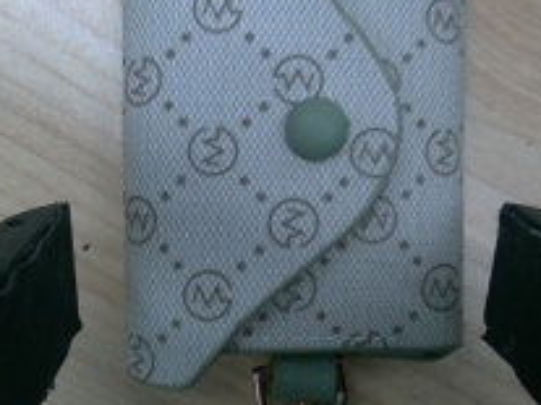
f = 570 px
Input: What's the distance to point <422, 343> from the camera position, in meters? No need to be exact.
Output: 0.10 m.
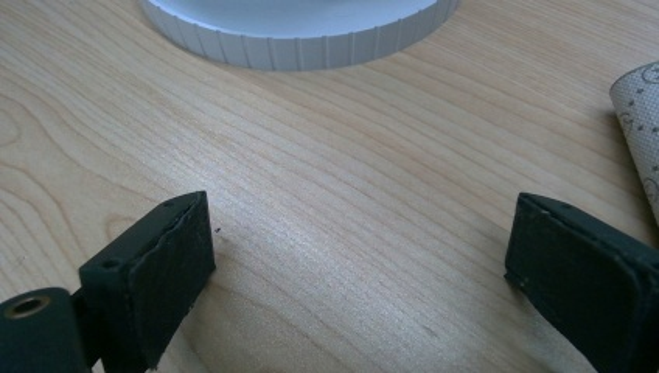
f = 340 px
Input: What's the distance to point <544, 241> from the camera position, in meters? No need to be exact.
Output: 0.07 m.
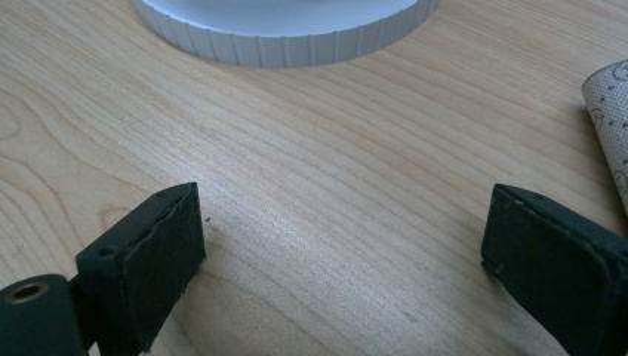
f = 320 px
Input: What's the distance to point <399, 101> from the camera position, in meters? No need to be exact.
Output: 0.13 m.
